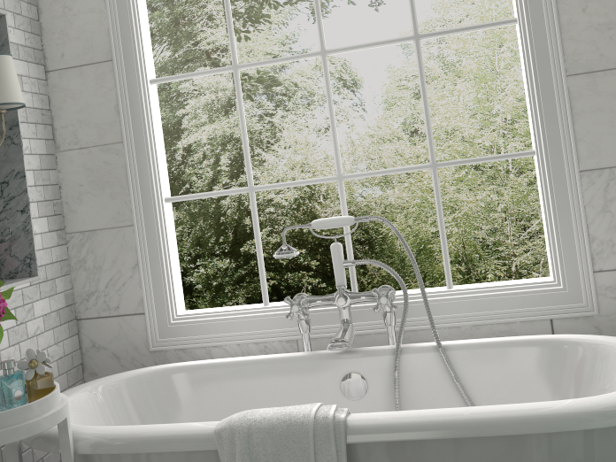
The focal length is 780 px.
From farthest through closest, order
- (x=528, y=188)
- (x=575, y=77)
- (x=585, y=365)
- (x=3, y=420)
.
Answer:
1. (x=528, y=188)
2. (x=575, y=77)
3. (x=585, y=365)
4. (x=3, y=420)

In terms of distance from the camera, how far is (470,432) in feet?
6.85

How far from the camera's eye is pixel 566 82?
9.88 ft

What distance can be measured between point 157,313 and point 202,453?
1.20m

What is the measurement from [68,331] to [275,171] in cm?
523

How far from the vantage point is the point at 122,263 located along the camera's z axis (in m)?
3.41

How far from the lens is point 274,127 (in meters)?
8.42

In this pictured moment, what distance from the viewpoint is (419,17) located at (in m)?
8.04

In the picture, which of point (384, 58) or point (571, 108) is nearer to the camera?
point (571, 108)

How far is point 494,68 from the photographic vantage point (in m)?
7.96

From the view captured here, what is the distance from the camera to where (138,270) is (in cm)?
340

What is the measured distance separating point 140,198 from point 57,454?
110cm

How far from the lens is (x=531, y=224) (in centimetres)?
805

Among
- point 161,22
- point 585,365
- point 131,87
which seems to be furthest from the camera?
point 161,22

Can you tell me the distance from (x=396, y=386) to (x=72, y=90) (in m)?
1.86

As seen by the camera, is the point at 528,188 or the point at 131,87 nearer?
the point at 131,87

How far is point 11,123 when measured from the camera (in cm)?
315

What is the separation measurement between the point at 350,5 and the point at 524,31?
17.7 ft

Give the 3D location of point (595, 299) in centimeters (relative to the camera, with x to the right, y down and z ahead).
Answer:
(108, 26, 307)

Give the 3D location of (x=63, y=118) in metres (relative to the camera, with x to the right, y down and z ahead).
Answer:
(-1.09, -0.50, 3.40)

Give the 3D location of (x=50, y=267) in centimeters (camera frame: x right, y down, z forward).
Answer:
(-109, 16, 329)

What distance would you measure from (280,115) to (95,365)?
5.29 m

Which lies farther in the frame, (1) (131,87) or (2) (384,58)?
(2) (384,58)
